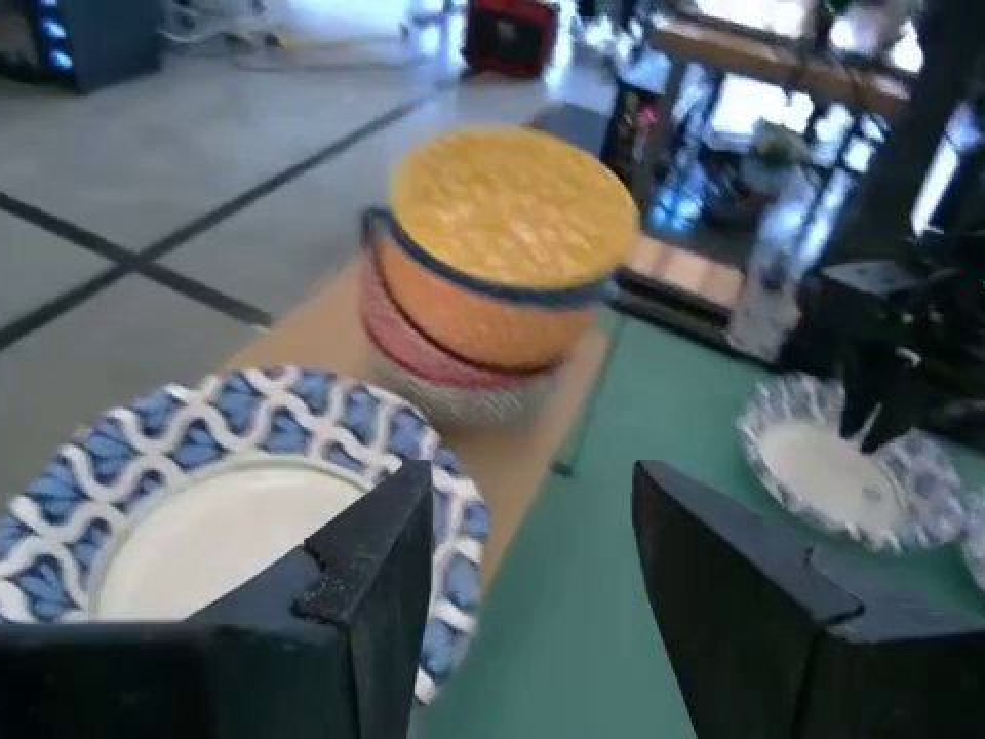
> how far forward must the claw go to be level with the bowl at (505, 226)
Looks like 27.8 cm.
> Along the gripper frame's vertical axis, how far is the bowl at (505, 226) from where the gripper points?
Roughly 0.7 cm up.
